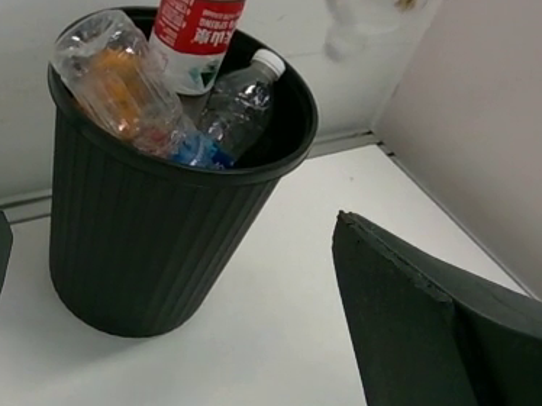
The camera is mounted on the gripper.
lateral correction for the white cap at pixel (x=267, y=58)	Right.
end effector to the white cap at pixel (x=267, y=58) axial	332 mm.
